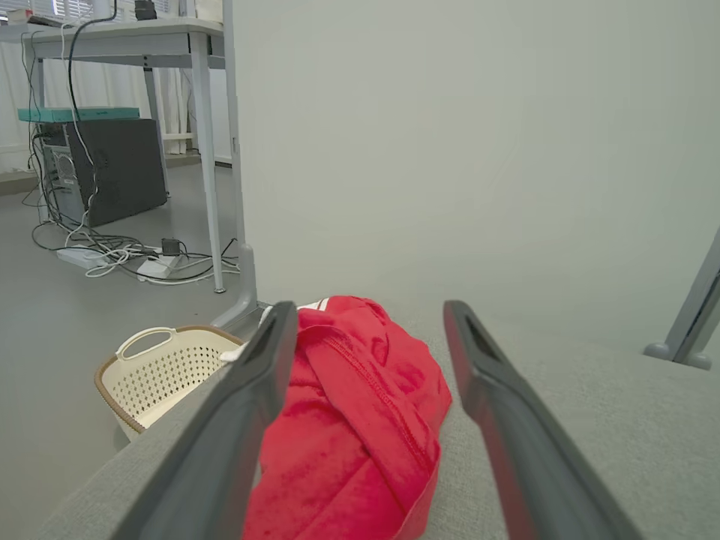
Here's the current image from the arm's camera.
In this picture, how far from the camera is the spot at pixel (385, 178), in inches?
30.0 in

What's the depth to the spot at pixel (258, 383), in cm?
7.4 cm

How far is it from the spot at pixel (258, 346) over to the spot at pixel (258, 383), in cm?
1.2 cm

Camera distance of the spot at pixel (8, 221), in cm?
171.5 cm

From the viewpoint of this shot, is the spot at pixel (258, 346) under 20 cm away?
Yes

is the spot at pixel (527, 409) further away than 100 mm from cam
No

